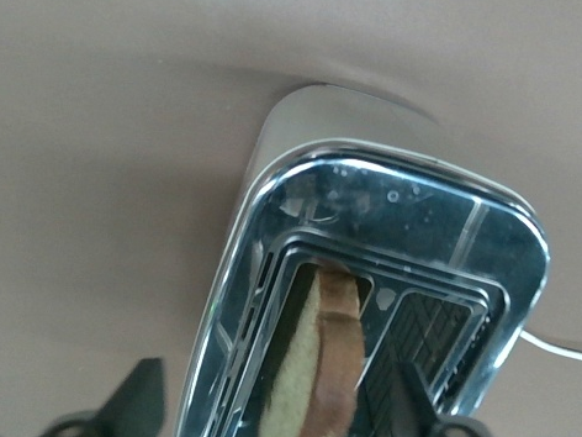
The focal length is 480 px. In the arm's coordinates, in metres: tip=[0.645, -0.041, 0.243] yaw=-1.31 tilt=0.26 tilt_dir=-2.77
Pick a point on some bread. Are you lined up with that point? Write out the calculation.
Bread: at (315, 390)
Spot straight below the gripper: (284, 284)
Offset right in the picture ≈ 0.011 m
Offset up in the picture ≈ -0.012 m
Picture right, in the arm's axes = (cos(yaw), sin(yaw)) = (cos(-1.31), sin(-1.31)) = (0.258, -0.966)
Picture up, in the arm's axes = (-sin(yaw), cos(yaw)) = (0.966, 0.258)
Move = offset right · picture right + offset up · picture up = 0.011 · (0.258, -0.966) + (-0.012) · (0.966, 0.258) = (-0.009, -0.014) m
Goal = tip + move = (0.645, -0.041) + (-0.009, -0.014) = (0.636, -0.055) m
Distance to move = √((-0.009)² + (-0.014)²) = 0.017 m
Lined up (within 0.02 m)? 0.017 < 0.02, so yes
